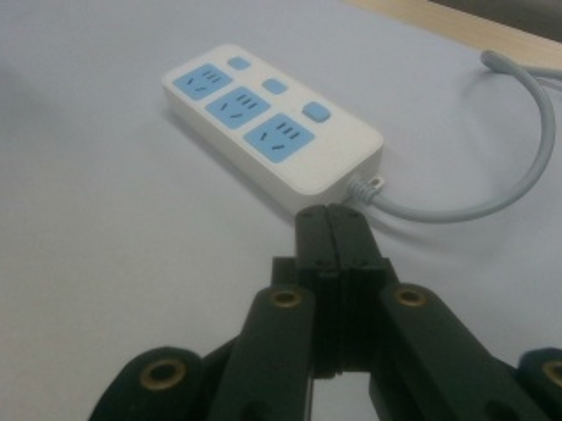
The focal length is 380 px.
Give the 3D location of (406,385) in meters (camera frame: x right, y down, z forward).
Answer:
(0.020, 0.028, 0.061)

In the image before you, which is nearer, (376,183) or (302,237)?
(302,237)

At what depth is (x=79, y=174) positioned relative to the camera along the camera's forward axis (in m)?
0.27

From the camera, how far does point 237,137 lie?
0.24 metres

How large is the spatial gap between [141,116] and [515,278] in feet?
0.93

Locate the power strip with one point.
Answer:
(273,123)

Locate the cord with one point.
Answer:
(504, 200)

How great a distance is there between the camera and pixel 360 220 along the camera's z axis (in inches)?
4.42

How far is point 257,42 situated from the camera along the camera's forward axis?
1.173 ft

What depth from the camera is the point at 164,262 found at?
0.745 feet

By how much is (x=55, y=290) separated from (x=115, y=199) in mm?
67

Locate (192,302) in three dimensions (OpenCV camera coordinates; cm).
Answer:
(-4.8, 5.1, 21.1)

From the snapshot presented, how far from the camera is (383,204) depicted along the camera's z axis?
0.22 m

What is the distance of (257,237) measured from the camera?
0.765 feet

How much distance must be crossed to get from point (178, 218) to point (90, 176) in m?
0.08

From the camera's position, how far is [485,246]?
0.722 ft

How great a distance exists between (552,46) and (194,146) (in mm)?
364

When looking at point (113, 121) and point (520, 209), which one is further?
point (113, 121)

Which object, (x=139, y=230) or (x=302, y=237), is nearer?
(x=302, y=237)
